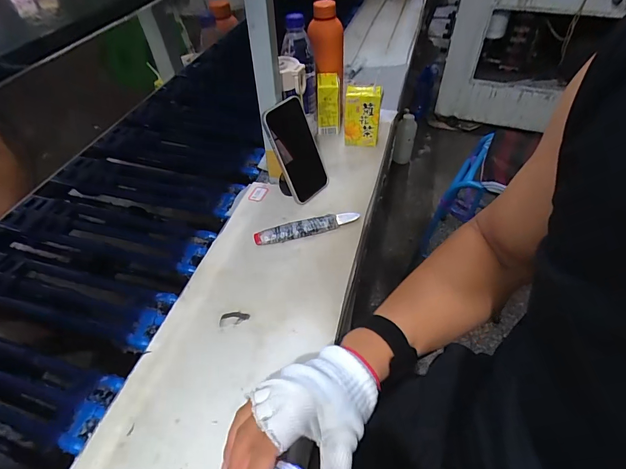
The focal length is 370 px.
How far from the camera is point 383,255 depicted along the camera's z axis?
4.540 ft

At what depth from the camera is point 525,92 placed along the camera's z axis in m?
1.828

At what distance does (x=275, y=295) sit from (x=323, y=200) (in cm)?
20.2

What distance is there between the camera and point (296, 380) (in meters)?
0.336

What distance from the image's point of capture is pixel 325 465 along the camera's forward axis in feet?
1.010

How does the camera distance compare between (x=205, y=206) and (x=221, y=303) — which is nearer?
(x=221, y=303)

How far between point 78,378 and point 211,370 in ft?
0.735

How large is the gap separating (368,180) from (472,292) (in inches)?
12.50

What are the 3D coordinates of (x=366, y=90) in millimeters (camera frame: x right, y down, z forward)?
(99, -267, 672)

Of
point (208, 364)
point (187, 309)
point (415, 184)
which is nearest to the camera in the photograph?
point (208, 364)

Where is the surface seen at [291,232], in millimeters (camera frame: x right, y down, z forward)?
(-33, -4, 560)

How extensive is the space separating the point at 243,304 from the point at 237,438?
0.639ft

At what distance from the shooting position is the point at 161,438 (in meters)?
0.387

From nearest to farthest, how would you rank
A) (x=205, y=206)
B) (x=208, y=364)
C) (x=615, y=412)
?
1. (x=615, y=412)
2. (x=208, y=364)
3. (x=205, y=206)

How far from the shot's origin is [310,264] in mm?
536

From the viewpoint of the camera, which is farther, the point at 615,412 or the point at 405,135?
the point at 405,135

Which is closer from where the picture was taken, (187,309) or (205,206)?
(187,309)

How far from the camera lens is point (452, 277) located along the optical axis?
1.317ft

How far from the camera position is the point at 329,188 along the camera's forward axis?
25.22 inches

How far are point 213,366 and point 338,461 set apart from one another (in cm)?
19.2

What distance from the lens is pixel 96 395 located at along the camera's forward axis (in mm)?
489

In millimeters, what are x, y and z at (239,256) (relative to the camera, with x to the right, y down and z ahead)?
(-111, 34, 550)

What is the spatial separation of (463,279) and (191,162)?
0.679 meters
